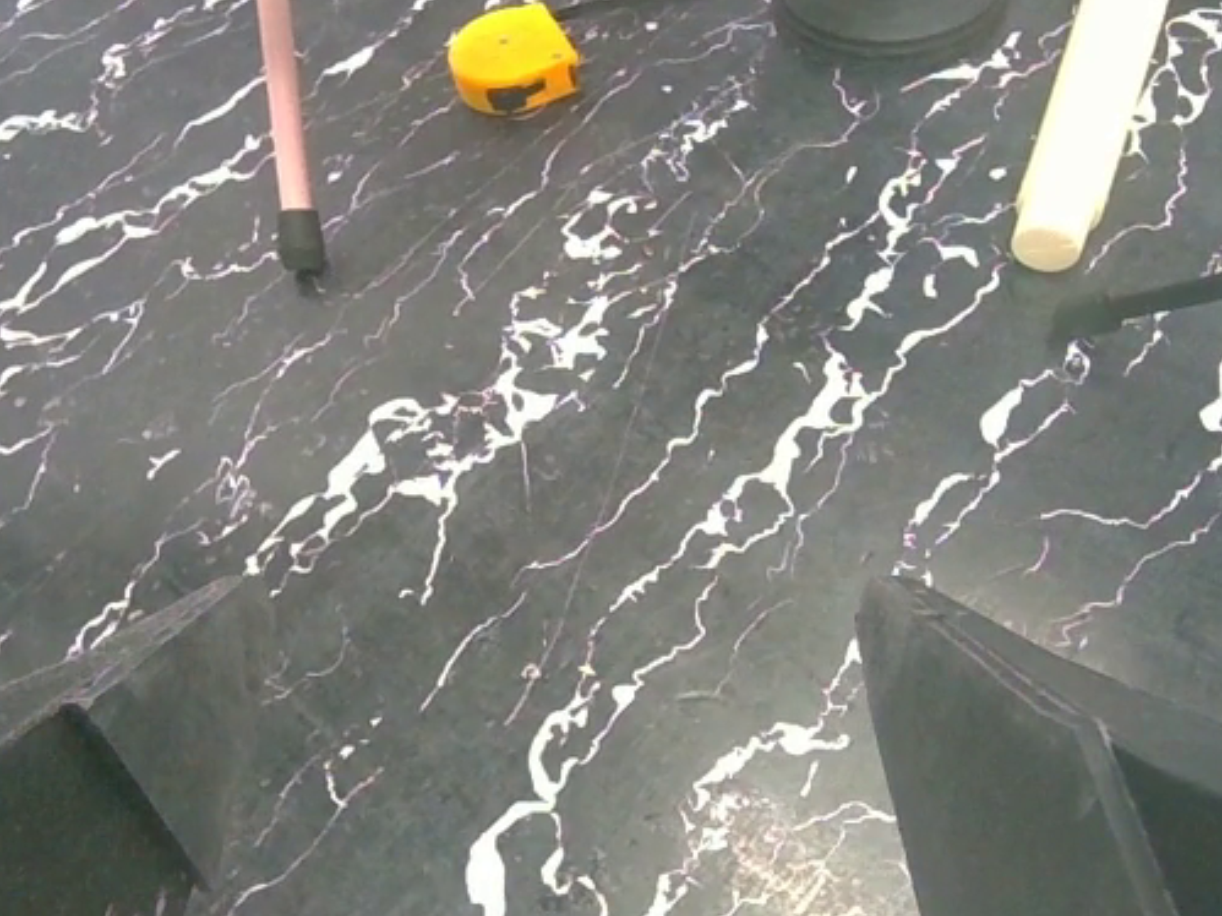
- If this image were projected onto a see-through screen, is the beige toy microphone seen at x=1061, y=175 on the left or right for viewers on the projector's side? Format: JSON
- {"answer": "right"}
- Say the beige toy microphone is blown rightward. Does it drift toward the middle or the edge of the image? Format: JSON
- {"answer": "the edge"}
